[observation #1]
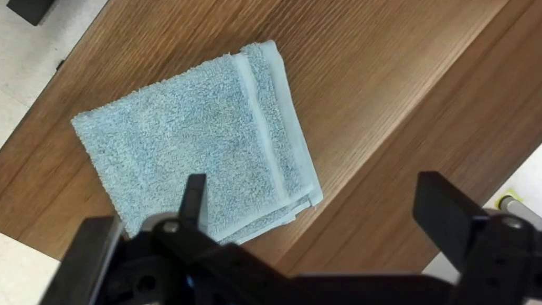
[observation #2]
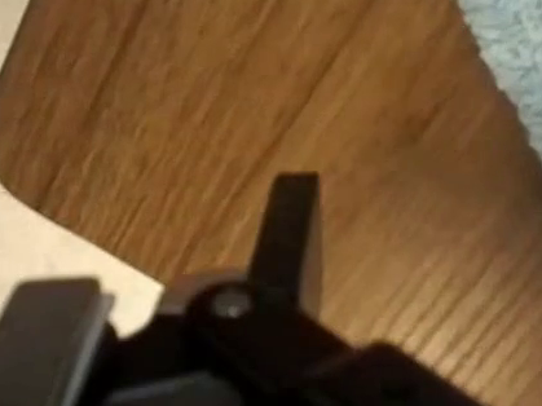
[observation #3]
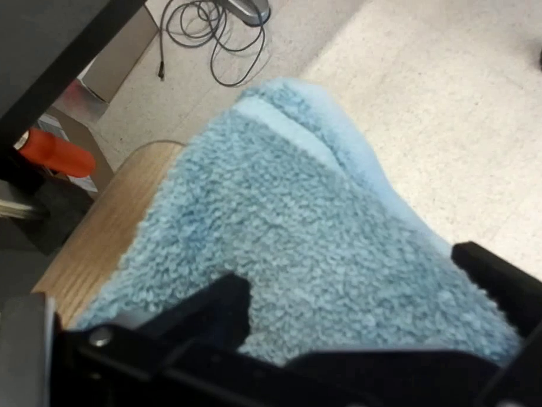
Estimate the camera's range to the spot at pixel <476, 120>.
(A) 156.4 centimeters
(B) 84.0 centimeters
B

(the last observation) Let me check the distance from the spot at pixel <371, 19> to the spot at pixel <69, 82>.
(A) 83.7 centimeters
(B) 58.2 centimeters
A

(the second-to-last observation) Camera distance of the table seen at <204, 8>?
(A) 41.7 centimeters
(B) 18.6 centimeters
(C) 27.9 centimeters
B

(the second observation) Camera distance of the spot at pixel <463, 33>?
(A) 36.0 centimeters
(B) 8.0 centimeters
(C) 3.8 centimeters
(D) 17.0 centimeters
D

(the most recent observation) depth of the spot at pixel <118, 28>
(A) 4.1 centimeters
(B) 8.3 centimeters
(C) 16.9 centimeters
C

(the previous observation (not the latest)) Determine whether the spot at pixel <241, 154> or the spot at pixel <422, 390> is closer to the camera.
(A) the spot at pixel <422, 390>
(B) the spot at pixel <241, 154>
A

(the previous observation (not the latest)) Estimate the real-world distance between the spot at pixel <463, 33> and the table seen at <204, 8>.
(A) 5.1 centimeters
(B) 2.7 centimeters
A

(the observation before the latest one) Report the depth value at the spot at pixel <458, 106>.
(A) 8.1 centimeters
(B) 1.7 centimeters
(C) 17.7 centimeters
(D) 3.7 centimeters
C

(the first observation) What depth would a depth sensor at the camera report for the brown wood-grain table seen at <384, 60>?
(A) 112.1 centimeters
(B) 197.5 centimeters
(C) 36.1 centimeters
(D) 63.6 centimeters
C

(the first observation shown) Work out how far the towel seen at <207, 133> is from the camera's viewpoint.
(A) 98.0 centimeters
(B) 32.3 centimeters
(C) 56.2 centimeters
B

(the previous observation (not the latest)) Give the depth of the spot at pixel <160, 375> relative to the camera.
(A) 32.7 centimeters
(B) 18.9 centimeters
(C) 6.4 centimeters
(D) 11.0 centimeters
D

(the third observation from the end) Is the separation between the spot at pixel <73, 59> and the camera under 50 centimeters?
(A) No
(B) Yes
B

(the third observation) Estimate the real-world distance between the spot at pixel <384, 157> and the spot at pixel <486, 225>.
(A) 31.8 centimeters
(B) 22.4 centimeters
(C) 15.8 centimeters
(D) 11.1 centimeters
B

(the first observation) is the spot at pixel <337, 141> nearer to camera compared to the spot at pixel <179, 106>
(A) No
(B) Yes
A

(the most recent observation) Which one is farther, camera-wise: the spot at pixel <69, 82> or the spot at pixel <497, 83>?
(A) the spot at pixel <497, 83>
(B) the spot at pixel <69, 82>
A

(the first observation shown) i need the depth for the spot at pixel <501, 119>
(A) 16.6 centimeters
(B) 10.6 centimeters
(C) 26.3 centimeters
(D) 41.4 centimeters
D

